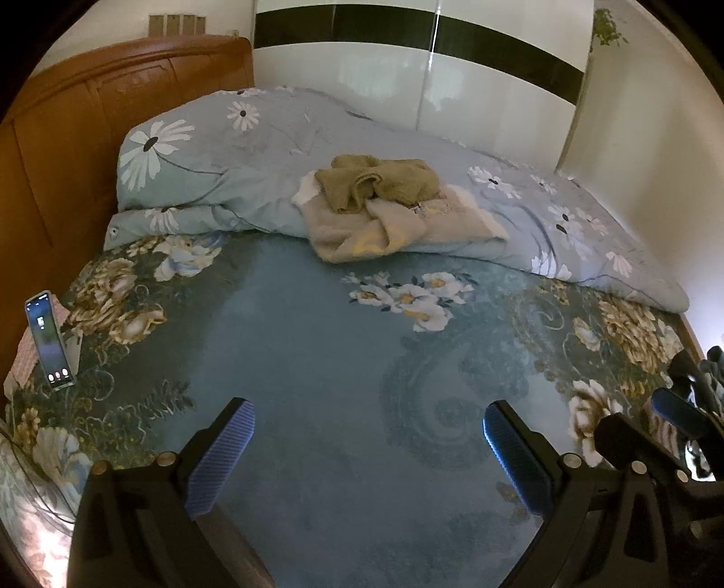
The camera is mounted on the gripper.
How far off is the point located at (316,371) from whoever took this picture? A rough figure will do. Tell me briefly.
347 mm, roughly.
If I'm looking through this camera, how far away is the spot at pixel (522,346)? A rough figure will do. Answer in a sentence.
The camera is 393 mm from the spot at pixel (522,346).
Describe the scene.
A bed with a wooden headboard is covered by a blue floral sheet, with a daisy-patterned quilt pushed along the far side. Two pieces of soft fabric, one olive and one beige, lie together by the quilt. A phone with its screen on is at the left, and the gripper's open fingers are in the foreground.
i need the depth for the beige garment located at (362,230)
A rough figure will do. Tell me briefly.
467 mm.
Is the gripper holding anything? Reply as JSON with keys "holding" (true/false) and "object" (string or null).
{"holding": false, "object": null}
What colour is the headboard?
Orange-brown
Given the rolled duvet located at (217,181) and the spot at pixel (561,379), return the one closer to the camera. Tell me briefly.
The spot at pixel (561,379).
